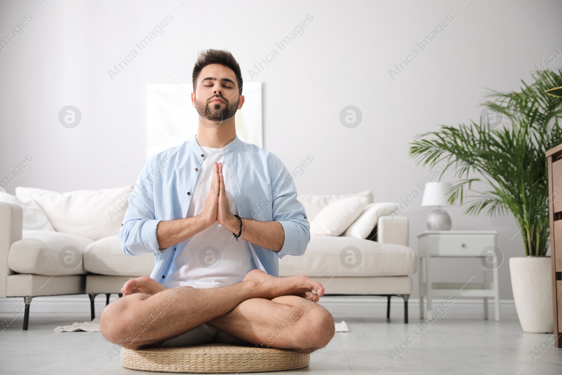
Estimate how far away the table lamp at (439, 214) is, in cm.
354.9
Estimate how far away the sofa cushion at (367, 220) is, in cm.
329.7
